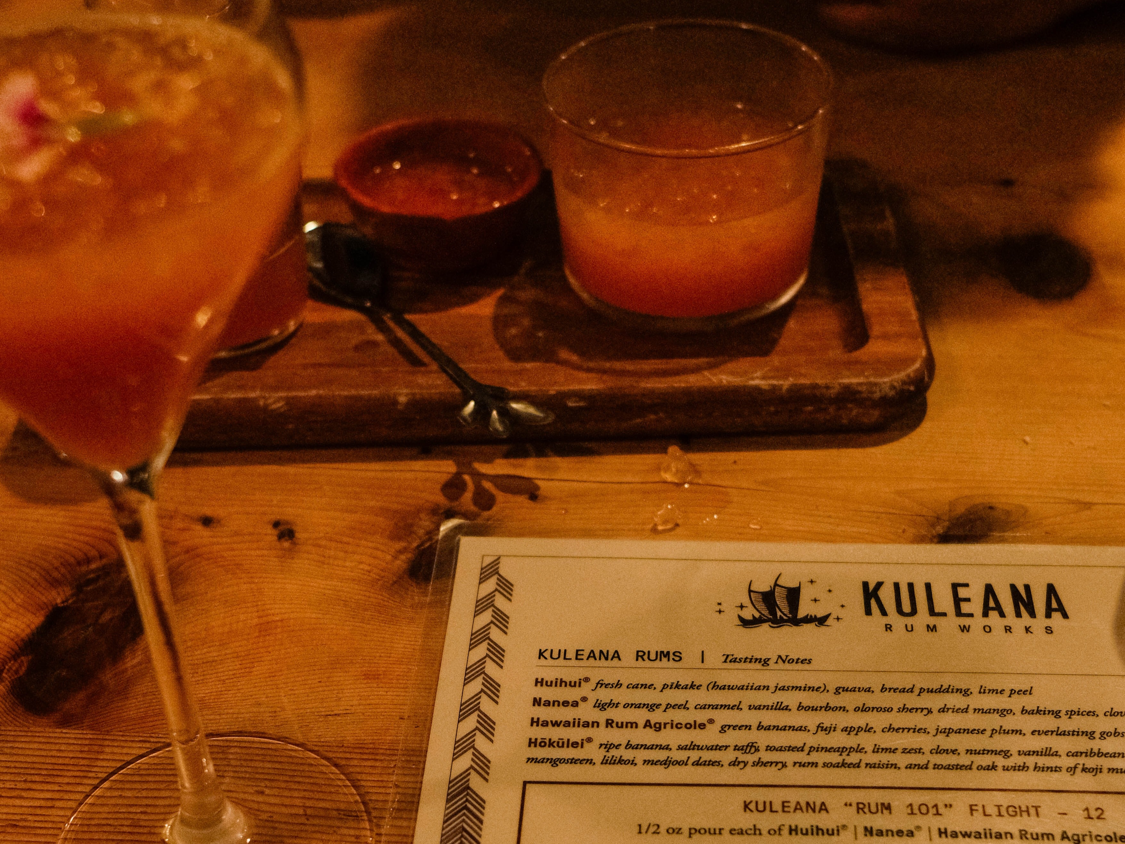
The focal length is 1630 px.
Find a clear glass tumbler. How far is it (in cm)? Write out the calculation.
Position in the image: (687, 169)
Endpoints: (676, 329), (696, 20)
Size in pixels = sqrt((696 - 676)**2 + (329 - 20)**2) = 310 px
True size ~ 8.5 cm
Distance from the camera = focal length * true size / size in pixels = 1630 * 8.5 / 310 = 44.7 cm
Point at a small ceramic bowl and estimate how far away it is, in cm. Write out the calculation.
Position in the image: (440, 190)
Endpoints: (336, 184), (530, 190)
Size in pixels = sqrt((530 - 336)**2 + (190 - 184)**2) = 194 px
True size ~ 5.8 cm
Distance from the camera = focal length * true size / size in pixels = 1630 * 5.8 / 194 = 48.7 cm
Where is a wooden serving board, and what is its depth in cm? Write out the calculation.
Position in the image: (590, 353)
Endpoints: (196, 393), (922, 325)
Size in pixels = sqrt((922 - 196)**2 + (393 - 325)**2) = 729 px
True size ~ 19.7 cm
Distance from the camera = focal length * true size / size in pixels = 1630 * 19.7 / 729 = 44.0 cm
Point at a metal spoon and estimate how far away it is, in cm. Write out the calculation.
Position in the image: (366, 295)
Endpoints: (305, 230), (546, 423)
Size in pixels = sqrt((546 - 305)**2 + (423 - 230)**2) = 309 px
True size ~ 8.9 cm
Distance from the camera = focal length * true size / size in pixels = 1630 * 8.9 / 309 = 46.9 cm
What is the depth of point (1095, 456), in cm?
42.6
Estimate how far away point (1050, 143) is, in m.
0.548
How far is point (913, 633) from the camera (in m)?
0.381
